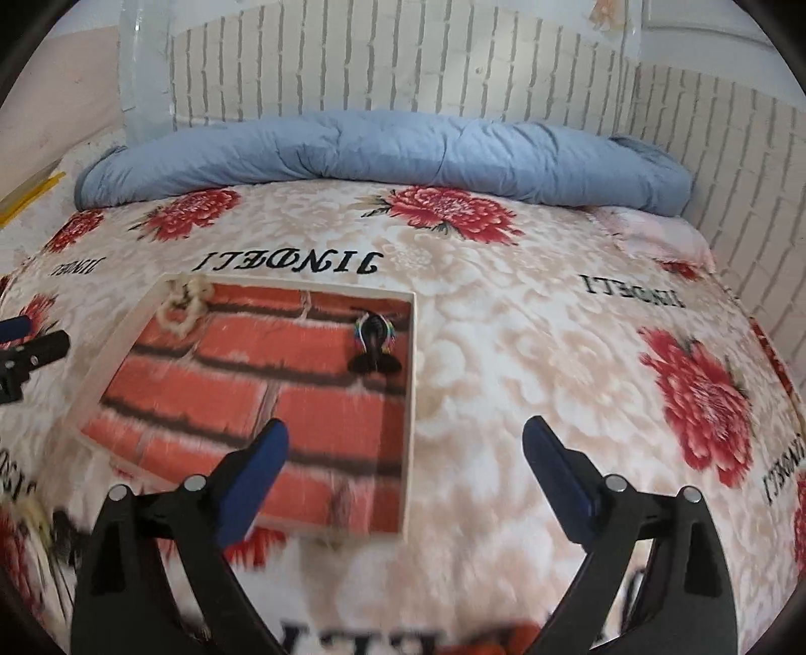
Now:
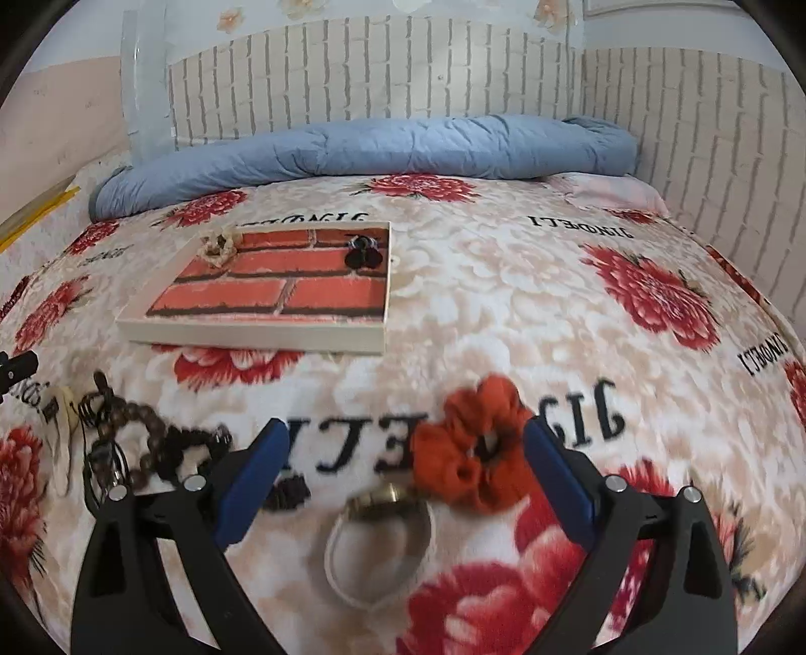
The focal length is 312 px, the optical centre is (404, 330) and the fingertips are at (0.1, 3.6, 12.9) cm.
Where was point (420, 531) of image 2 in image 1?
out of view
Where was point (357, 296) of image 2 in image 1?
[363, 435]
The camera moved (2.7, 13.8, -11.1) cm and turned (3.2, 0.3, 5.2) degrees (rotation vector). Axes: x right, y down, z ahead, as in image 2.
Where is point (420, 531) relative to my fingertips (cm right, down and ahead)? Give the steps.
Same point in image 1: out of view, so can't triangulate
Depth by eye ≈ 15.6 cm
Right of the camera ≈ 1.0 cm
Down from the camera ≈ 11.9 cm
Offset = (right, down, depth) - fingertips = (1.0, 11.9, 15.6) - (0.1, 3.6, 12.9) = (0.9, 8.3, 2.7) cm
Would the fingertips close on that exact spot? no
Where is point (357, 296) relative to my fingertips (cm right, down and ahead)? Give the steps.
Same point in image 1: (363, 435)
Lens distortion: small
With the camera's turn undone = (363, 435) rotated by (-3.2, -0.3, -5.2) degrees = (371, 458)
Disparity in y = 458 - 296 = 162 px
Pixels from centre = 458 - 330 = 128 px
Depth = (focal length × move down - pixels from centre × move ahead) / disparity = (312 × 13.8 - 128 × (-11.1)) / 162 = (4305.6 - (-1420.8)) / 162 = 5726.4 / 162 = 35.3 cm
Right of the camera ≈ -5.4 cm
Down from the camera ≈ -4.0 cm
Offset = (right, down, depth) - fingertips = (-5.4, -4.0, 35.3) - (0.1, 3.6, 12.9) = (-5.5, -7.6, 22.4) cm
Would the fingertips close on that exact spot? no
